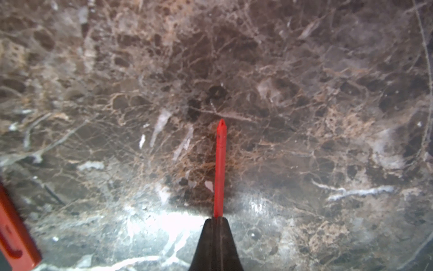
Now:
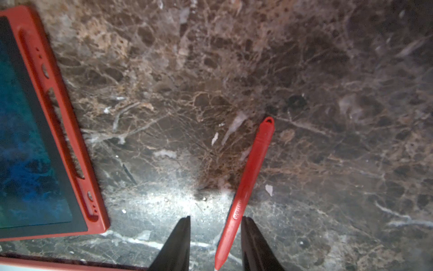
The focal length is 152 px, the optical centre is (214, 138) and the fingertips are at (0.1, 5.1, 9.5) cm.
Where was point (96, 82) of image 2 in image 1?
out of view
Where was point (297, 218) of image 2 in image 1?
[243, 210]
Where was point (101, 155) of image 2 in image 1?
[15, 179]
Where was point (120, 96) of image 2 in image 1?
[26, 109]
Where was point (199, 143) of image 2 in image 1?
[126, 148]
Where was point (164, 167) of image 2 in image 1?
[92, 181]
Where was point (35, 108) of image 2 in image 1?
out of view
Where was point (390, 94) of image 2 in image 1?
[301, 74]
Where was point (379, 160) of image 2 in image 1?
[306, 138]
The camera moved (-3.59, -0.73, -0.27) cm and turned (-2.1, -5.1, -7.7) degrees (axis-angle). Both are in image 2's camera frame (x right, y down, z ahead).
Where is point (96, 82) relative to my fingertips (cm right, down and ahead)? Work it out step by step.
Match in image 1: out of view, so can't triangulate
Depth by eye ≈ 9.8 cm
Right of the camera ≈ -7.6 cm
Down from the camera ≈ -3.4 cm
Offset = (right, down, depth) − fingertips = (-7.6, -3.4, 9.8) − (0.1, 5.1, 9.5) = (-7.7, -8.5, 0.3) cm
Would the fingertips close on that exact spot? no
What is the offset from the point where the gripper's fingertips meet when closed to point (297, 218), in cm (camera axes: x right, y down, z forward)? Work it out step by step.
Match in image 1: (243, 210)
Lens distortion: small
Without the rotation = (243, 210) rotated by (2.1, 5.1, 7.7) degrees = (247, 209)
Parallax in x = 247 − 297 = -50 px
Pixels from centre = 247 − 214 = 33 px
Depth = (focal length × move right − pixels from centre × move ahead) / parallax = (152 × (-3.59) − 33 × (-0.27)) / (-50) = (-545.68 − (-8.91)) / (-50) = -536.77 / (-50) = 10.7 cm
Right of the camera ≈ 5.8 cm
Down from the camera ≈ 5.3 cm
Offset = (right, down, depth) − fingertips = (5.8, 5.3, 10.7) − (0.1, 5.1, 9.5) = (5.7, 0.2, 1.2) cm
Would the fingertips close on that exact spot? no
